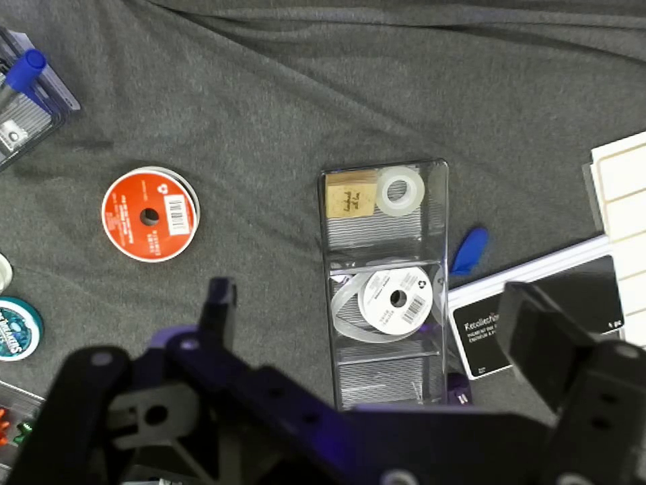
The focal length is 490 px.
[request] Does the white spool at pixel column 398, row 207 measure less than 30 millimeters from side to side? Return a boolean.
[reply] false
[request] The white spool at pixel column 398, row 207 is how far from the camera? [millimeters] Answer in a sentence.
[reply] The depth of the white spool at pixel column 398, row 207 is 537 millimeters.
